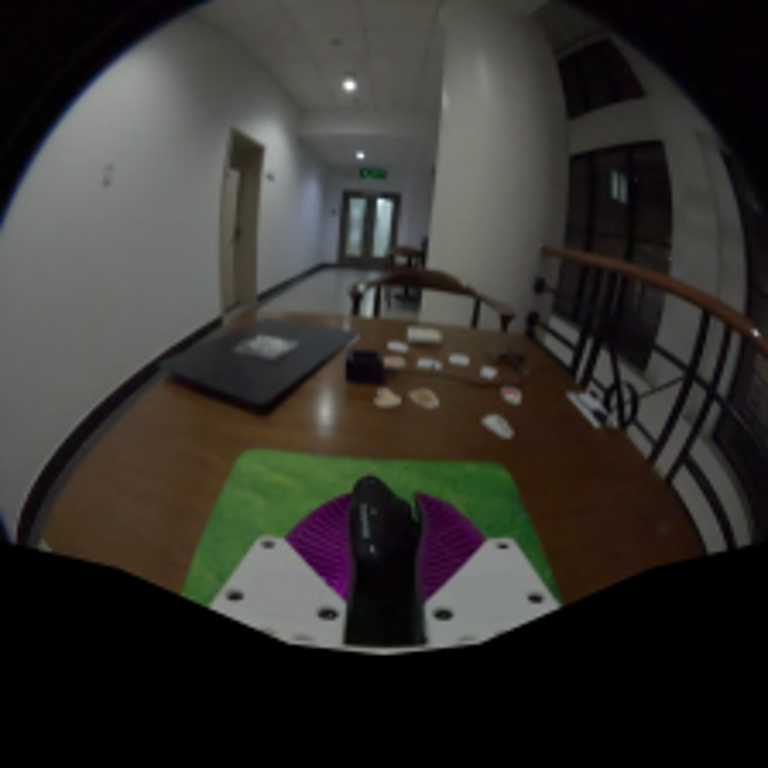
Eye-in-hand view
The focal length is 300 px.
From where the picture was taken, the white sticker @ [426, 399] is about 15.2 inches away.
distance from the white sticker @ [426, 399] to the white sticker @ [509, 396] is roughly 5.2 inches
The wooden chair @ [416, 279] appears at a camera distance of 49.2 inches.
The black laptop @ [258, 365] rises 0.7 inches from the work surface.
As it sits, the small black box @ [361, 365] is 1.2 inches tall.
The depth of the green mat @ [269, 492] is 8.7 inches.
